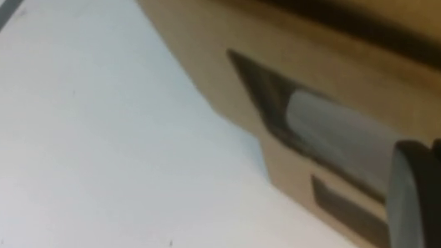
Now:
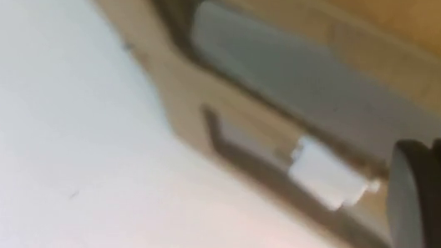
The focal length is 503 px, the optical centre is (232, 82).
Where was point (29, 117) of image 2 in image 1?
[130, 156]
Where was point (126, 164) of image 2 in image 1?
[224, 204]
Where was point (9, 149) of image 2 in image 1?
[112, 188]
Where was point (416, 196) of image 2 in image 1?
on the gripper
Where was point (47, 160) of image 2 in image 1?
[147, 200]
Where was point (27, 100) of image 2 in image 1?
[128, 140]
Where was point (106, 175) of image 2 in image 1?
[205, 216]
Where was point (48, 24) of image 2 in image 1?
[145, 66]
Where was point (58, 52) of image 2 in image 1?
[155, 92]
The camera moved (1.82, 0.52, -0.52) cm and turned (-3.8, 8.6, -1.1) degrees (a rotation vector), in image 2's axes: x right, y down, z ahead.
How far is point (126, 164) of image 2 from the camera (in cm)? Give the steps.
In image 1: (224, 204)
Lens distortion: small
With the camera's turn undone = (224, 204) rotated by (3.8, -8.6, 1.1) degrees = (146, 170)
Parallax in x = 146 - 126 = 20 px
Pixels from centre = 146 - 232 = -86 px
Depth = (focal length · move right - pixels from centre · move ahead) / parallax = (503 · 1.82 - (-86) · (-0.52)) / 20 = (915.46 - 44.72) / 20 = 870.74 / 20 = 43.5 cm
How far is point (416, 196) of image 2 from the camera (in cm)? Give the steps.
In image 1: it moves with the camera, so can't triangulate
Depth ≈ 8.9 cm
